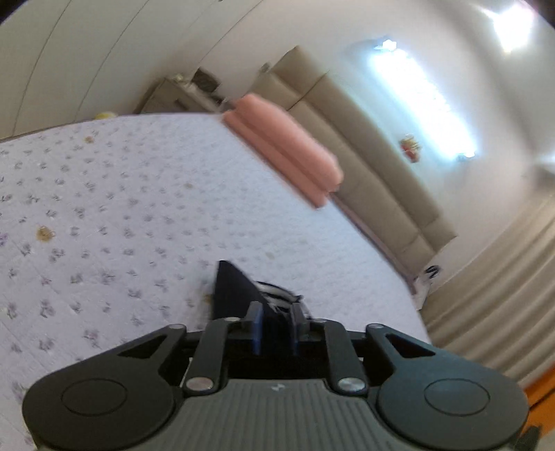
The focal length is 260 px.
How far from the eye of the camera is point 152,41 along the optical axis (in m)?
0.963

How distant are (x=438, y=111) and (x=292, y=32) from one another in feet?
3.998

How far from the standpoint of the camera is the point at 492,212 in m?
1.728

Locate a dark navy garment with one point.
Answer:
(232, 291)

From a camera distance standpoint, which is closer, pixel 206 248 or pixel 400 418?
pixel 400 418

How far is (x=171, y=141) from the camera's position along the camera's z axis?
53.7cm

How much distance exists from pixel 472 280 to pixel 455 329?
494 millimetres

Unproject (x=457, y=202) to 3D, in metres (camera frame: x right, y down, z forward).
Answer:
(1.536, -0.380, 1.793)

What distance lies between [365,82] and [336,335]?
193.0 centimetres

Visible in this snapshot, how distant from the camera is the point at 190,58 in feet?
4.505

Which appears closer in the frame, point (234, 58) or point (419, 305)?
point (234, 58)

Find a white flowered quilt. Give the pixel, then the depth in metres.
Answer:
(121, 208), 0.302 metres

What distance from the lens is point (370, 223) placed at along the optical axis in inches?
66.49

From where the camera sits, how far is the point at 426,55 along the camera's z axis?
50.54 inches

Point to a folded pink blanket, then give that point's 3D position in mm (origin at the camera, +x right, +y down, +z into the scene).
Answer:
(288, 153), at (50, -389, 1031)

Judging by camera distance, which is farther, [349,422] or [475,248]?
[475,248]

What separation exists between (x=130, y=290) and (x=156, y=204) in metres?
0.161

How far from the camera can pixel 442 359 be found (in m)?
0.063

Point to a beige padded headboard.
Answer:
[375, 167]

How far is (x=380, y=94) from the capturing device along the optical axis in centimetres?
151.0

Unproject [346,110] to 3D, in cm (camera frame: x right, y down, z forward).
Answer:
(44.2, -85.6, 143.0)
